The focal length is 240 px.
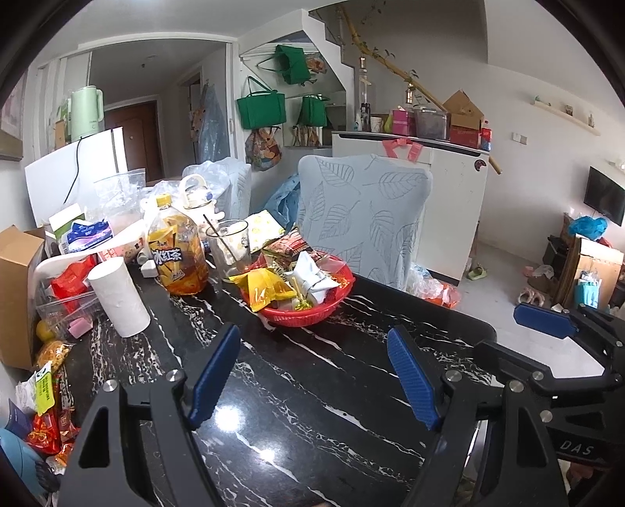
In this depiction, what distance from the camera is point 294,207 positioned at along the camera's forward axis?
1.75 meters

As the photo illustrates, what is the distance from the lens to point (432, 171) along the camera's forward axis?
1.35 meters

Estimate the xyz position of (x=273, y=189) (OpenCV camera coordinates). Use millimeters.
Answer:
(-372, -723, 2223)

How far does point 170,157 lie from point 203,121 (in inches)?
61.45

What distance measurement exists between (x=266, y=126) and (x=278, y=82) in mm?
565

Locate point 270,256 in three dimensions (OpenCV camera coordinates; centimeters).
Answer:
(-6.7, -1.2, 38.9)

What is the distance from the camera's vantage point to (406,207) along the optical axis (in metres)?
0.62

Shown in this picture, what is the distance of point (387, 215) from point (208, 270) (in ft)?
1.64

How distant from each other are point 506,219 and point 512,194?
0.918 feet

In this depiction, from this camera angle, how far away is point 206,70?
65.49 inches

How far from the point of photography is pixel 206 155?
6.361 ft

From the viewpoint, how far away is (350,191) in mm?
717

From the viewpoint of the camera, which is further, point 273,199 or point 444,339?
point 273,199

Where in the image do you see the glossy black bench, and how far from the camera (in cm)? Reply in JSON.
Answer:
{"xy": [313, 390], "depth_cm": 26.9}

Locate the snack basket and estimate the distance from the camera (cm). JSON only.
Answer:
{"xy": [313, 312], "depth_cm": 31.1}

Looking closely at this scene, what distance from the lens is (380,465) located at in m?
0.18

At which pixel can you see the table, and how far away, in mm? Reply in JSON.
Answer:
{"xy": [332, 410], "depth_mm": 244}

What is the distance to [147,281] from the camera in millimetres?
476

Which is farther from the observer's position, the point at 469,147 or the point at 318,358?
the point at 469,147

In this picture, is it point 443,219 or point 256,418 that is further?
point 443,219
